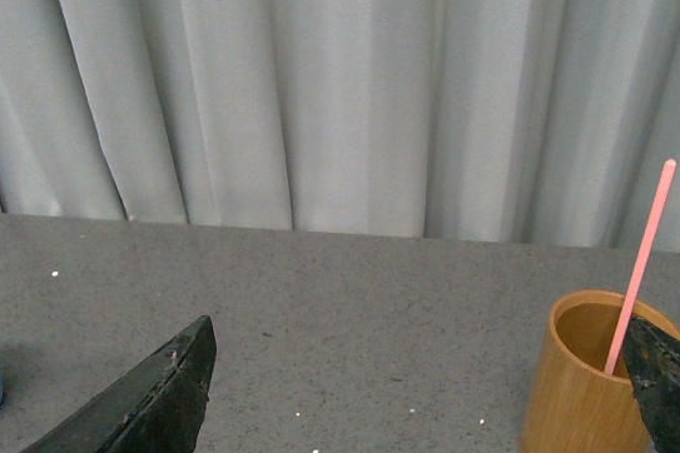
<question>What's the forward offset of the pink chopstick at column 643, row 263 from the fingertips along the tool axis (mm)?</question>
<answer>Approximately 189 millimetres.</answer>
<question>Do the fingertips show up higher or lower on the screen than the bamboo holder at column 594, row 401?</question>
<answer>In the 2D image, the fingertips appear higher than the bamboo holder at column 594, row 401.</answer>
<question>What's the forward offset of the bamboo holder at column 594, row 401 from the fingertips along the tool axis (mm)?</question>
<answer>Approximately 122 millimetres.</answer>
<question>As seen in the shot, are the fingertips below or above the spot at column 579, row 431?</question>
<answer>The fingertips appear above the spot at column 579, row 431 in the shot.</answer>
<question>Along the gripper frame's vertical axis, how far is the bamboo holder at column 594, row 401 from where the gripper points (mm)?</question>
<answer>Move the gripper 169 millimetres down.</answer>
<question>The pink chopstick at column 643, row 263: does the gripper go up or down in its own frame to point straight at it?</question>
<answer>You'd move down.</answer>
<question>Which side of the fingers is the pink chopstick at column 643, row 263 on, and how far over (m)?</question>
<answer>0.170 metres right, approximately.</answer>
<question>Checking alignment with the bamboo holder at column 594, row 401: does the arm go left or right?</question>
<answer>The answer is right.</answer>
